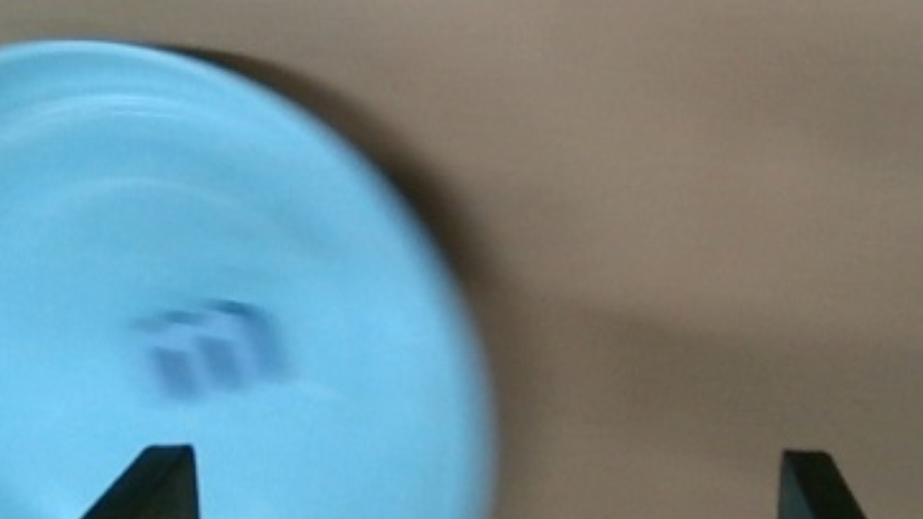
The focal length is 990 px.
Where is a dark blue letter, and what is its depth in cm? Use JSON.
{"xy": [214, 347], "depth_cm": 27.1}
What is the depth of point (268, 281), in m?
0.270
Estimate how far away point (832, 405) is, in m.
0.262
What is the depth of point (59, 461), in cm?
28.7
